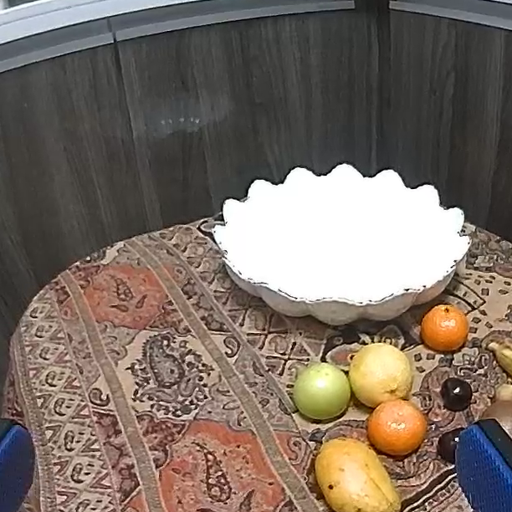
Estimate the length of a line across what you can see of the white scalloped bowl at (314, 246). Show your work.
True size ≈ 27.3 cm
Edge pixels: (223, 256), (463, 233)
Apparent size = √((463 - 223)² + (256 - 233)²) = 241 px
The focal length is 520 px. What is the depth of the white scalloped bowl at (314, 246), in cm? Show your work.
Distance = focal length · true size / apparent size = 520 · 27.3 / 241 = 58.9 cm
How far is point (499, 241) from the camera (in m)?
0.634
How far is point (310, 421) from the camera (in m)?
0.425
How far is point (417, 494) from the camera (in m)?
0.349
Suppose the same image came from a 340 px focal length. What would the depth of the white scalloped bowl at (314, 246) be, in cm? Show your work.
Distance = focal length · true size / apparent size = 340 · 27.3 / 241 = 38.5 cm
